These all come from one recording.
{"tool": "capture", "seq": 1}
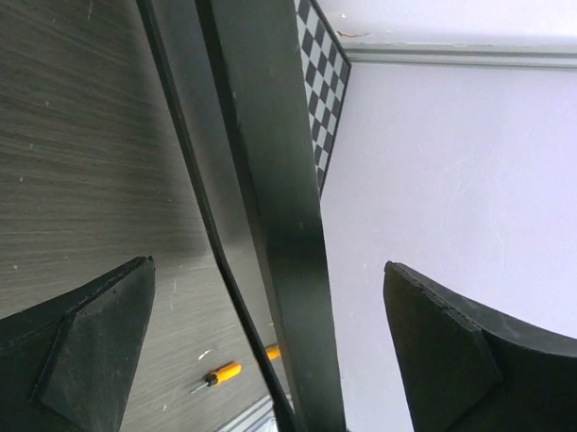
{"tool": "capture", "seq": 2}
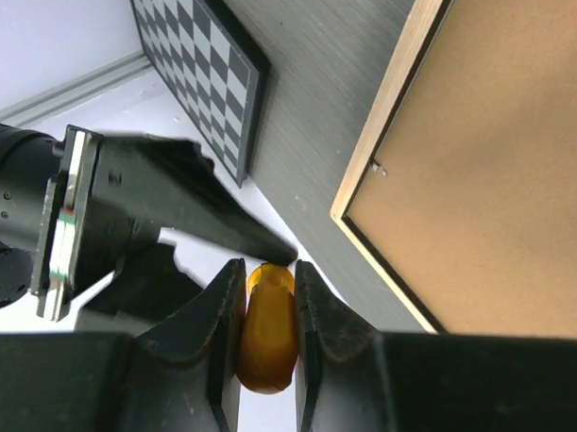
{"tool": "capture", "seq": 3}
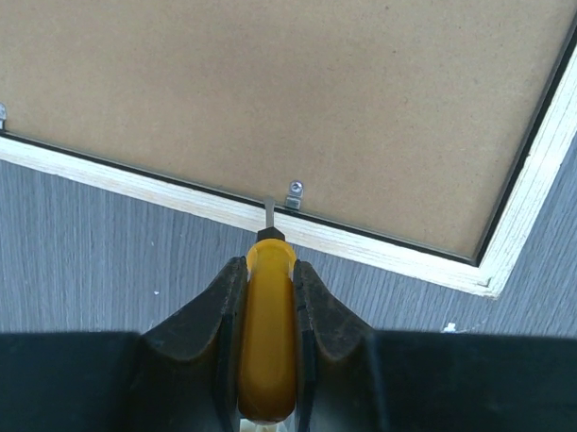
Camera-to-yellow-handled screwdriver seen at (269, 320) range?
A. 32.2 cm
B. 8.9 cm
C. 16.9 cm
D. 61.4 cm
B
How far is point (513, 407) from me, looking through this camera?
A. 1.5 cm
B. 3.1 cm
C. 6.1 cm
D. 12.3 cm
B
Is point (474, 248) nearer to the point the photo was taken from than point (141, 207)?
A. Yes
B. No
A
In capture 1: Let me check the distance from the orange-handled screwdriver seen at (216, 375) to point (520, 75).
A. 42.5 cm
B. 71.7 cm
B
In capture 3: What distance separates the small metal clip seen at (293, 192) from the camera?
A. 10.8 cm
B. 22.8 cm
B
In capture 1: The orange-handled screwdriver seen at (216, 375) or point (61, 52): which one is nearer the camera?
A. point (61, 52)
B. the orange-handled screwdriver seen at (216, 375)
A
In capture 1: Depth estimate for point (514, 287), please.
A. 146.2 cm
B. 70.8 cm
B
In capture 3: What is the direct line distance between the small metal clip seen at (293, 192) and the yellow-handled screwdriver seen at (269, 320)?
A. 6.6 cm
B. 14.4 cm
B
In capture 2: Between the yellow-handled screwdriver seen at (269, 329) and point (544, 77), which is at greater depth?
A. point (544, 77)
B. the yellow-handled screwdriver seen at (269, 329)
A
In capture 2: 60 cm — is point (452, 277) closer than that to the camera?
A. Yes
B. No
A
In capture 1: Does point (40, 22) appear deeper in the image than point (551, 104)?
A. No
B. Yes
A
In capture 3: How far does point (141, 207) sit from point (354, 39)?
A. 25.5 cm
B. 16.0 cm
B
